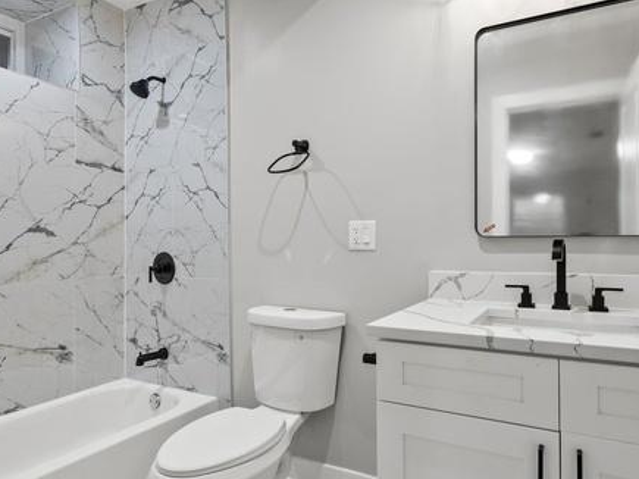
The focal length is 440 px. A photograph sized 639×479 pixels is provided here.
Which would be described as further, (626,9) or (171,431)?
(171,431)

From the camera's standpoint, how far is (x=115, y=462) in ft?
5.60

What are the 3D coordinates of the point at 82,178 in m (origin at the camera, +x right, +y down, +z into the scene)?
(-1.19, -0.31, 2.37)

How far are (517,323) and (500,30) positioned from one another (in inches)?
40.3

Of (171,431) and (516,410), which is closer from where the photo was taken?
(516,410)

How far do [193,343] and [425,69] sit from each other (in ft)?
5.46

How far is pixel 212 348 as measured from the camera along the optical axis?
2.20m

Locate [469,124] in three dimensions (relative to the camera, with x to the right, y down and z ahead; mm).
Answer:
(553, -423, 1577)

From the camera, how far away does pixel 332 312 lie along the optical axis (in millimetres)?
1846

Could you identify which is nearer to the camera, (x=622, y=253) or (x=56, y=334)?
(x=622, y=253)

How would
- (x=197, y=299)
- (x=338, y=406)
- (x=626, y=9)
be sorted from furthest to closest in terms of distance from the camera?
(x=197, y=299) → (x=338, y=406) → (x=626, y=9)

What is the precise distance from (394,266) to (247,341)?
0.83m

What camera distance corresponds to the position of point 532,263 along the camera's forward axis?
4.80 ft

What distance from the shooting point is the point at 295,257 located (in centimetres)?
197

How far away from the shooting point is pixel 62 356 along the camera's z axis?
2.26 metres

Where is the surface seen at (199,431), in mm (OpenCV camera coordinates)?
(-395, 639, 1512)

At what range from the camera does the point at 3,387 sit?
6.76 feet

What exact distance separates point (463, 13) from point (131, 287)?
2100mm

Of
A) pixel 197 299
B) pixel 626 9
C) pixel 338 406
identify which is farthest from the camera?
pixel 197 299

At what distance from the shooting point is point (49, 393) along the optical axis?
2.20 m

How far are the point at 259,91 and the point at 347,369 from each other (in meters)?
1.31

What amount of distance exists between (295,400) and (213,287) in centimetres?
72

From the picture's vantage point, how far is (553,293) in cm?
140
